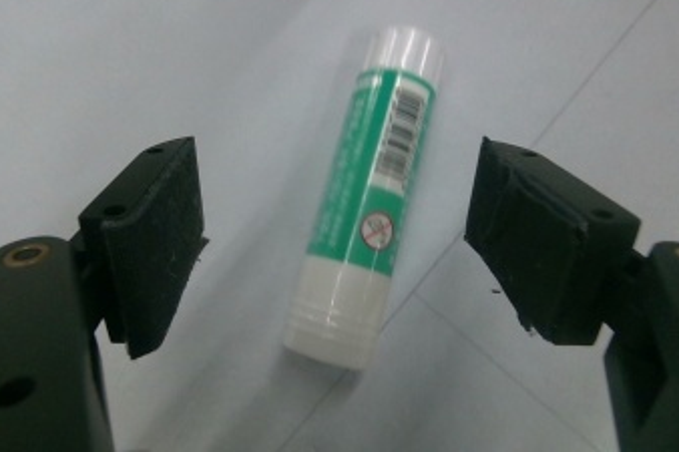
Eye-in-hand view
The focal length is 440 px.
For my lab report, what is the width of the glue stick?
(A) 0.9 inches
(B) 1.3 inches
A

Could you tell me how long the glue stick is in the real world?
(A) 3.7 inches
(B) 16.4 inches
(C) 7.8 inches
A

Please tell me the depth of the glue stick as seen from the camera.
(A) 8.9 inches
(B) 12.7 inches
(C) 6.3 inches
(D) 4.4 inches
D

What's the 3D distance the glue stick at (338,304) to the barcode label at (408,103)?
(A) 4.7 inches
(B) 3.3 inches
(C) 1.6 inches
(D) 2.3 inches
D

